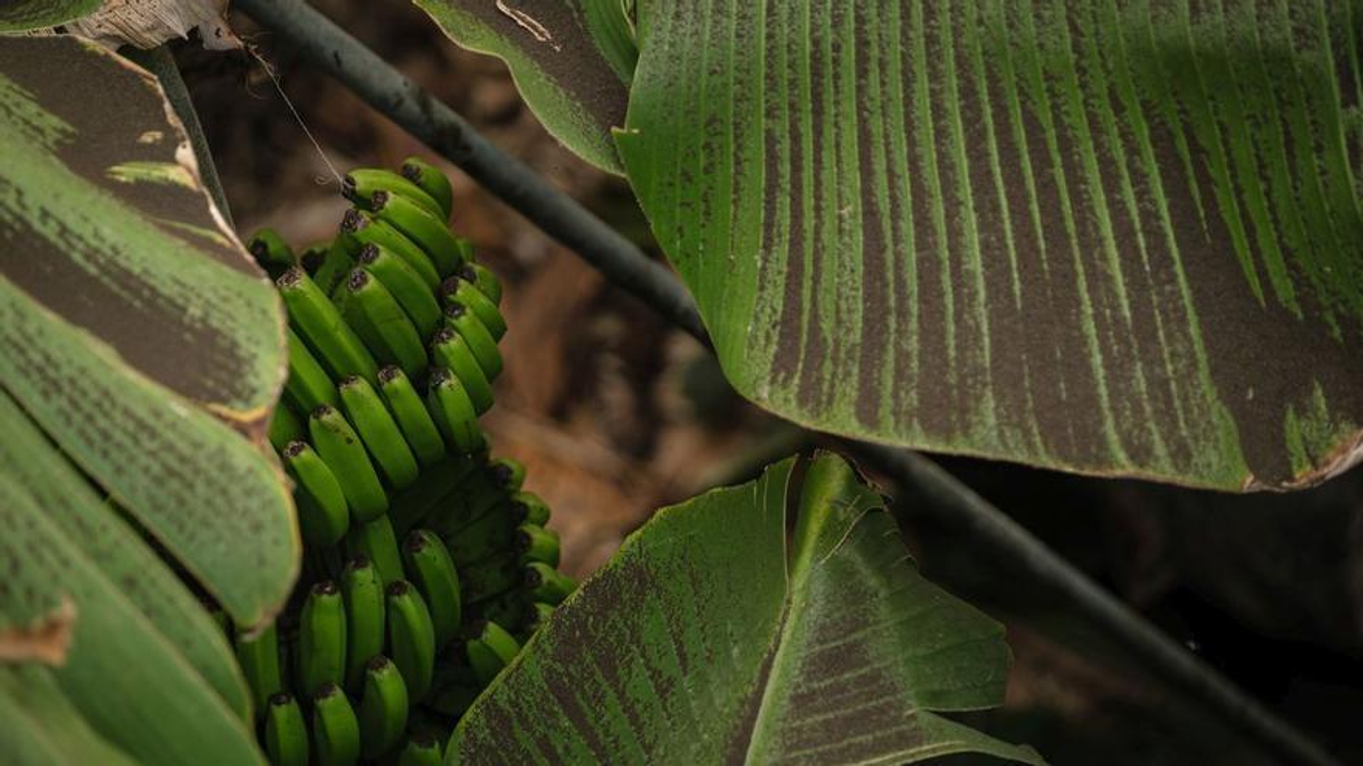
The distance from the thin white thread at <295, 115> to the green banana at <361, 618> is 0.5 m.
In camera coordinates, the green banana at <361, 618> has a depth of 1.6 m.
